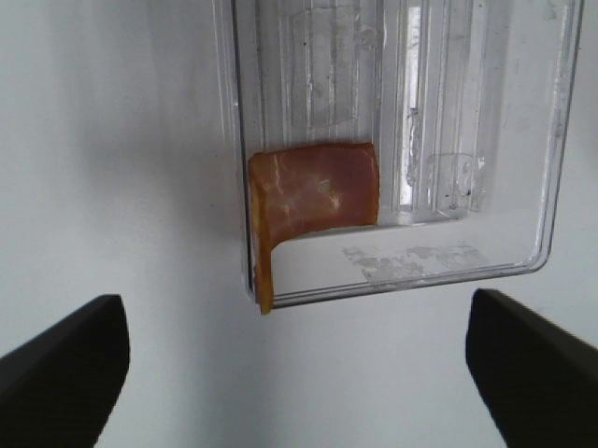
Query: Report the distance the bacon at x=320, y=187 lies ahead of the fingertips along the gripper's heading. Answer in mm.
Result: That'd be 102 mm.
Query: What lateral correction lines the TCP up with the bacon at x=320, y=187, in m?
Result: About 0.013 m right, I think.
